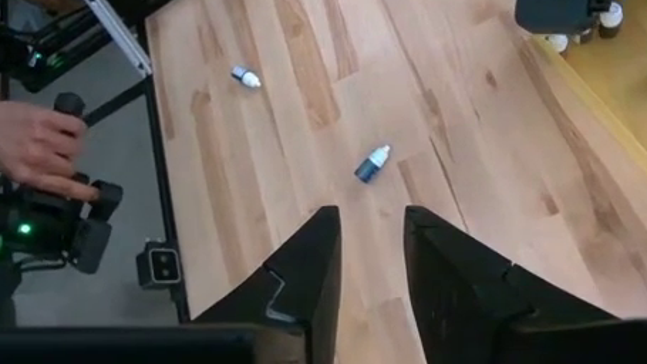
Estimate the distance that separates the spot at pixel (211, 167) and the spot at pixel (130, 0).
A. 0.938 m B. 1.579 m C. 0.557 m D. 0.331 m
D. 0.331 m
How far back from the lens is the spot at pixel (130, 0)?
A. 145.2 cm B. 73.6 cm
B. 73.6 cm
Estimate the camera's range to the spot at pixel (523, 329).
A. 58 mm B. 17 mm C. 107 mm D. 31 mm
A. 58 mm
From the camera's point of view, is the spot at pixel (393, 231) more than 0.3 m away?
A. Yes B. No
A. Yes
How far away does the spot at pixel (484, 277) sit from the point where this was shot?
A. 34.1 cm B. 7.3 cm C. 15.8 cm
B. 7.3 cm
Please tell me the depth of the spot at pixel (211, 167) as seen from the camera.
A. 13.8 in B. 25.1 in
B. 25.1 in
